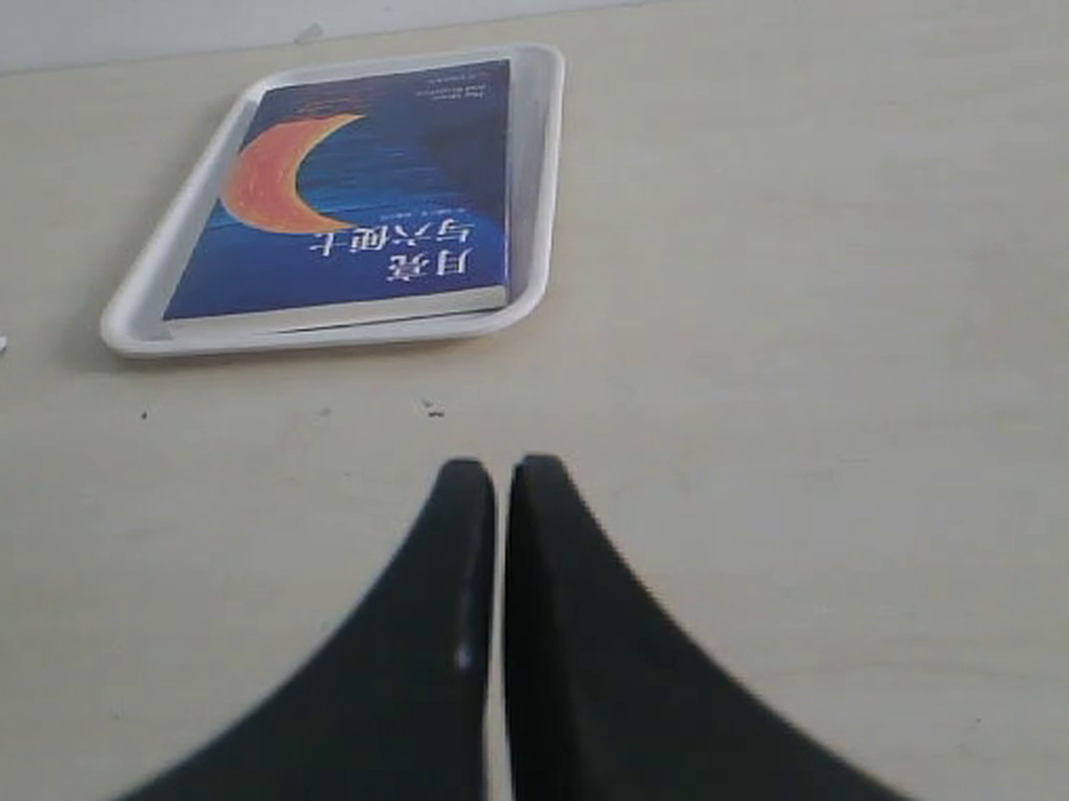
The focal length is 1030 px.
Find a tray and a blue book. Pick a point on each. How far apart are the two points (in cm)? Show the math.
Tray: pixel (543, 198), depth: about 47.3 cm
Blue book: pixel (357, 206), depth: about 49.2 cm
Gap across the image: about 8.8 cm
Depth gap = 49.2 - 47.3 = 1.9 cm
Total distance = sqrt(gap across the image^2 + depth gap^2) = sqrt(8.8^2 + 1.9^2) = 9.0 cm
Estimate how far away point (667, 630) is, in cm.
8.3
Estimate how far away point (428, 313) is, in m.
0.43
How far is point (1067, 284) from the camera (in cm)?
38.5
